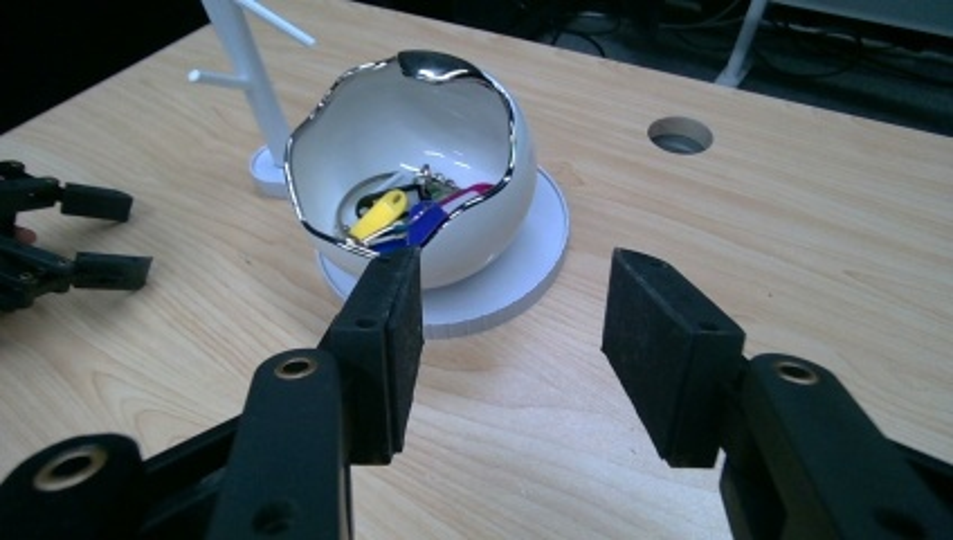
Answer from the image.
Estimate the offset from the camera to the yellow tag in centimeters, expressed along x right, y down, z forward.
(-5.2, -3.7, 29.2)
